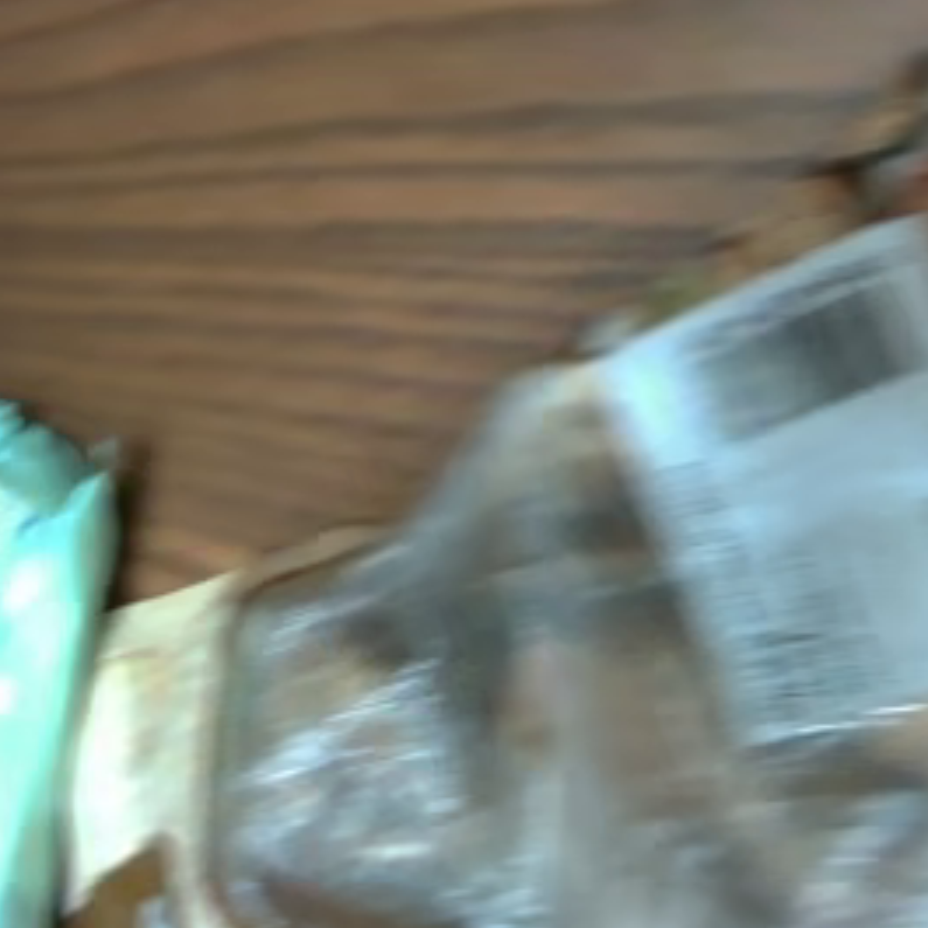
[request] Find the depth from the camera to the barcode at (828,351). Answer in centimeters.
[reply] 12.7 centimeters
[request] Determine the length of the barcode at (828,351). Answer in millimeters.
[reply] 24 millimeters
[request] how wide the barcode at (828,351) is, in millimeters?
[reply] 11 millimeters
